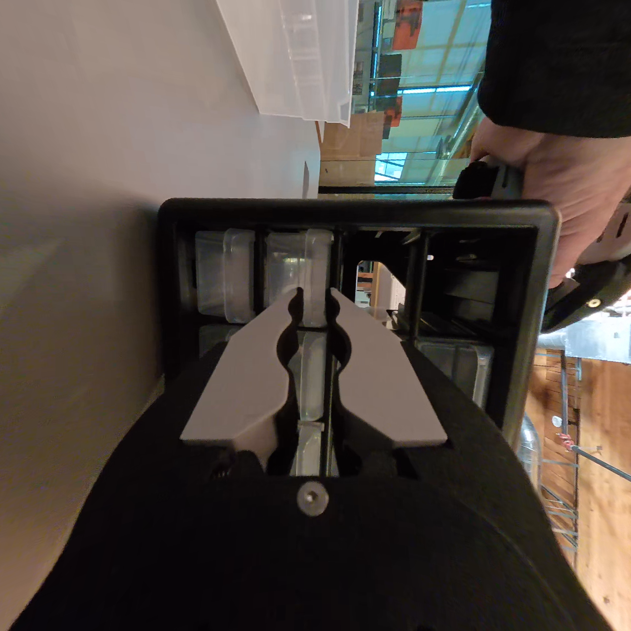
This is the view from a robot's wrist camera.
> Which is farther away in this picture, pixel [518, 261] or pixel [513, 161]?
Pixel [513, 161] is further.
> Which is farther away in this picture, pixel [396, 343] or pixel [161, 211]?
Pixel [161, 211] is further.
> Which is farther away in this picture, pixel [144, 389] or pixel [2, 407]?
Pixel [144, 389] is further.
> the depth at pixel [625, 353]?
Roughly 177.9 centimeters from the viewpoint.
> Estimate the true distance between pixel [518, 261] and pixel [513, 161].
Estimated: 8.1 centimeters.
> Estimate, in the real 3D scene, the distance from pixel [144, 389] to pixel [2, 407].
It comes to 6.7 centimeters.
